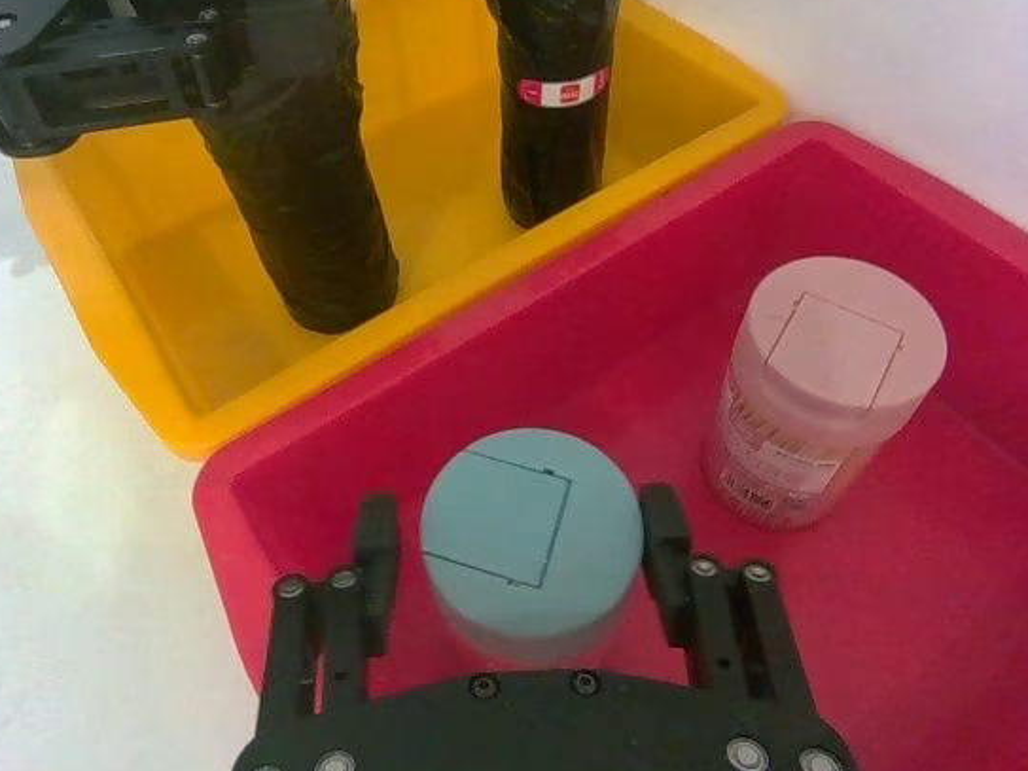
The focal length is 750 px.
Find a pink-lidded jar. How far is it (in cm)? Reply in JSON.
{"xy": [818, 389], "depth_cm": 18.1}
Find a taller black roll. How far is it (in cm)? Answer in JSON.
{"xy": [553, 50], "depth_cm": 24.9}
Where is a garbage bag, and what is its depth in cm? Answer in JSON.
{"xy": [288, 144], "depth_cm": 21.5}
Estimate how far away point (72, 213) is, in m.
0.246
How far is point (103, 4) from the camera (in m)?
0.176
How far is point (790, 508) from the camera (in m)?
0.226
